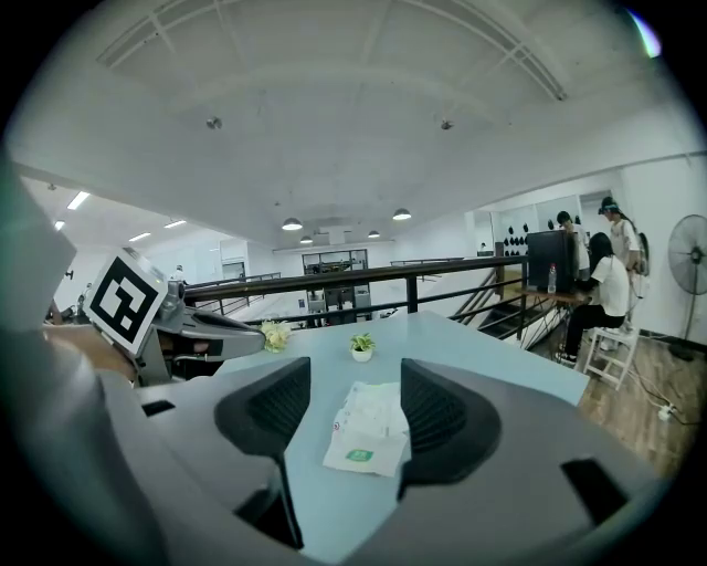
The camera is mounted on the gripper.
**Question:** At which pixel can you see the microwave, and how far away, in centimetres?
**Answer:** I can't see the microwave here.

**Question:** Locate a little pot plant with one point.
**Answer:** [360, 345]

